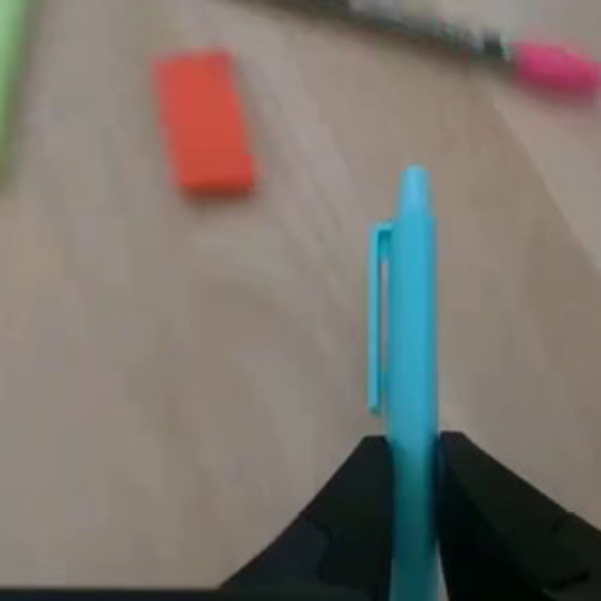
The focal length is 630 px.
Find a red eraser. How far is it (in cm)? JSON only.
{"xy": [200, 105], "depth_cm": 16.6}
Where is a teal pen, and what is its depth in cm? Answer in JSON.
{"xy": [404, 390], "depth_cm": 10.4}
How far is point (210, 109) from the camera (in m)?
0.165
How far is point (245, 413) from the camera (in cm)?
14.3
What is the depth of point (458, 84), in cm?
17.7
